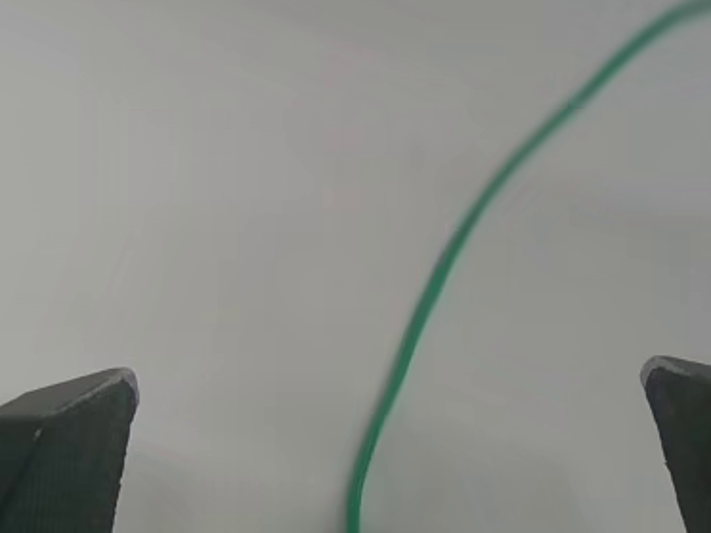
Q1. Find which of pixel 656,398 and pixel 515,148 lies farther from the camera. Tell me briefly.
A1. Pixel 515,148, by depth.

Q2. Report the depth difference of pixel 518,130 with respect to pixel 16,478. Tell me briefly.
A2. by 120 millimeters

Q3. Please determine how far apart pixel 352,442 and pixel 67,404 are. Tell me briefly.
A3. Roughly 75 millimeters.

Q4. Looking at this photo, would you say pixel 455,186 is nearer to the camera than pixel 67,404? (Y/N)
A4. N

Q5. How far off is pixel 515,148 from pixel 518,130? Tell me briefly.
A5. Best guess: 5 millimeters.

